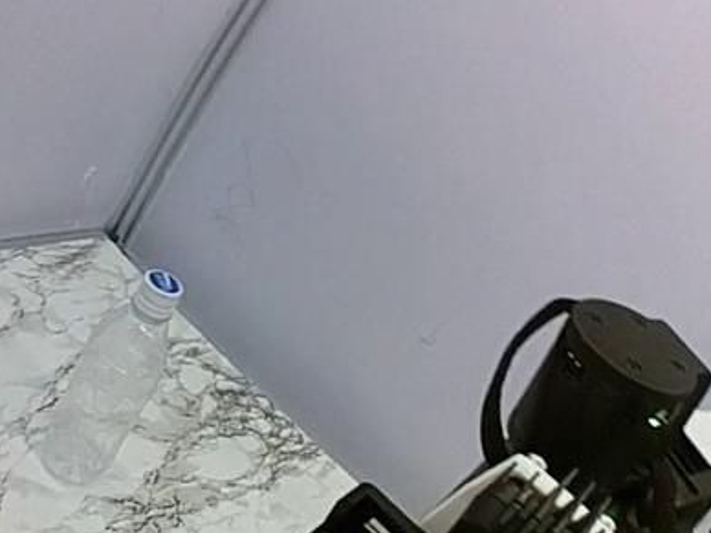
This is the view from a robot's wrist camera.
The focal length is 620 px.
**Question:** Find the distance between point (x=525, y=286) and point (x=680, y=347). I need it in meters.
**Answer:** approximately 0.468m

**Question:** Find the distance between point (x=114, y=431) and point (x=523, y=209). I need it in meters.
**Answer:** approximately 0.483m

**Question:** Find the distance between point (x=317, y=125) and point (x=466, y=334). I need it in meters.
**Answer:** approximately 0.316m

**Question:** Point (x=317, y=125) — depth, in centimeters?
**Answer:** approximately 76.6cm

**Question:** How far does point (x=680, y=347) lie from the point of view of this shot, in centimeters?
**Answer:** approximately 22.3cm

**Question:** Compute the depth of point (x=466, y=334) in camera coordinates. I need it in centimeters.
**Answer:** approximately 71.9cm

